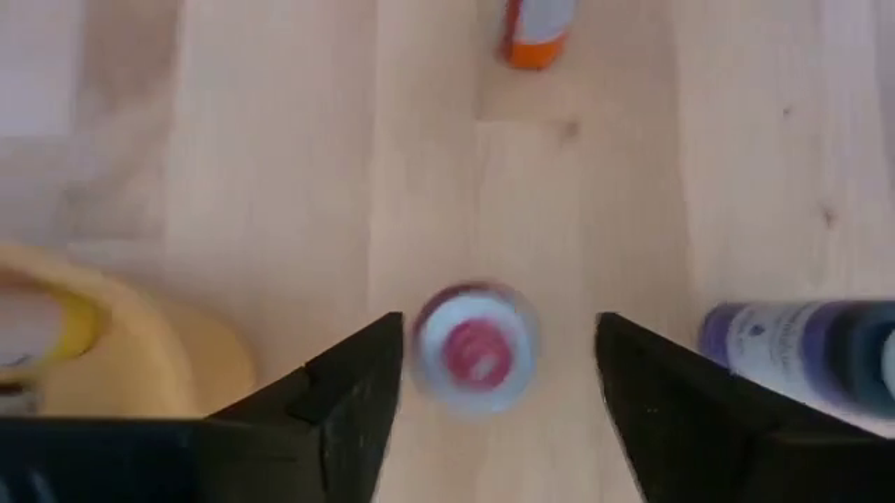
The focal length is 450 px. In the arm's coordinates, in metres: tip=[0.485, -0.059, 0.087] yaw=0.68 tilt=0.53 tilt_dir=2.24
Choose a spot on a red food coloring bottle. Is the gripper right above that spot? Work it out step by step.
Red food coloring bottle: at (476, 348)
Spot straight below the gripper: (493, 335)
Error right in the picture ≈ -0.005 m
Error up in the picture ≈ -0.003 m
Picture right, in the arm's axes = (cos(yaw), sin(yaw)) = (cos(0.68), sin(0.68)) = (0.778, 0.629)
Picture up, in the arm's axes = (-sin(yaw), cos(yaw)) = (-0.629, 0.778)
Move = error right × picture right + error up × picture up = -0.005 × (0.778, 0.629) + (-0.003) × (-0.629, 0.778) = (-0.002, -0.005) m
New position = tip + move = (0.485, -0.059) + (-0.002, -0.005) = (0.483, -0.064) m
Distance to move = √((-0.002)² + (-0.005)²) = 0.005 m
Lined up (within 0.02 m)? 0.005 < 0.02, so yes
